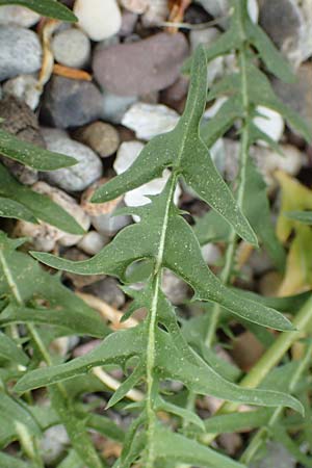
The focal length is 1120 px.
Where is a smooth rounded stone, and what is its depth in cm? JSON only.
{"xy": [140, 65], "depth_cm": 41.0}
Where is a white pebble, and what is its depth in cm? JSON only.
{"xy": [150, 120], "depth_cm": 41.3}
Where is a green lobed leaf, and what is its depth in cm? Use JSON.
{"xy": [164, 367], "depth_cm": 33.5}
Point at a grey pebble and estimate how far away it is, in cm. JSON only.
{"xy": [76, 171], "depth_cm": 39.9}
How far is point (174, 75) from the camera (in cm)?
41.8
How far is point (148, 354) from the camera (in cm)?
33.4
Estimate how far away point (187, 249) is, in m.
0.32
